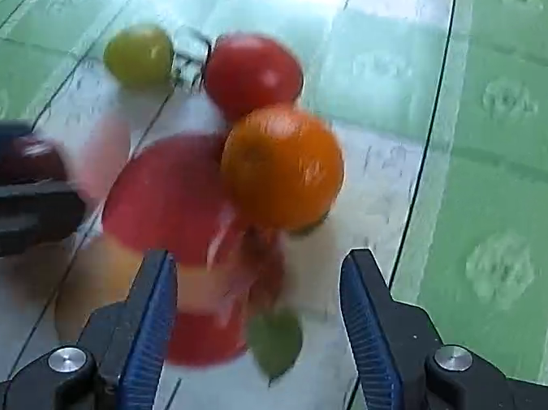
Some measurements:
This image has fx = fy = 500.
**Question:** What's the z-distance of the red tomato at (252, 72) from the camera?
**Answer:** About 16.0 cm

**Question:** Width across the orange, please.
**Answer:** About 3.4 cm

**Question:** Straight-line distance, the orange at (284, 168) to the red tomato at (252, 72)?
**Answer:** About 4.1 cm

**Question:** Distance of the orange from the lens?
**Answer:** About 13.2 cm

